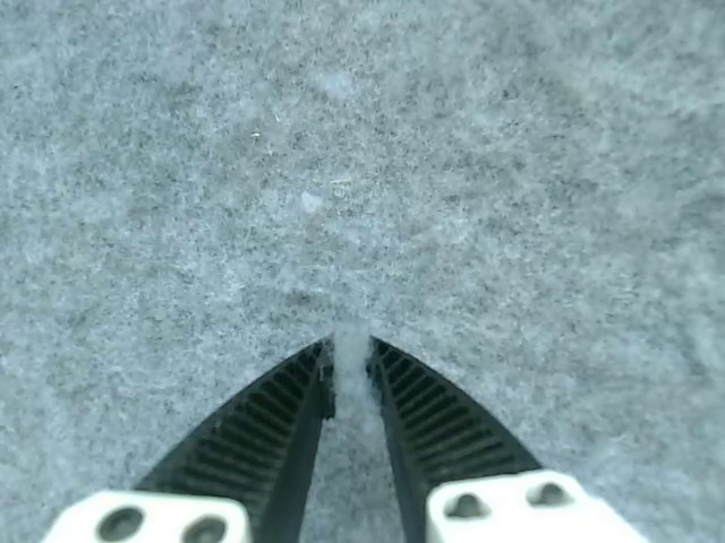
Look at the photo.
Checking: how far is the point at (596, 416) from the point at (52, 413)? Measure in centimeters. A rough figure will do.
15 centimeters.
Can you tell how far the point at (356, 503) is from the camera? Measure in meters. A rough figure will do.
0.13 meters.
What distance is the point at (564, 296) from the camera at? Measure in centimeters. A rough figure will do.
12 centimeters.
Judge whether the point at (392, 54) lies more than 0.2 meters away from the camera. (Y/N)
N.
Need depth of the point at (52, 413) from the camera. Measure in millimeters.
155 millimeters.
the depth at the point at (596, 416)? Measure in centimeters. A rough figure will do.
12 centimeters.
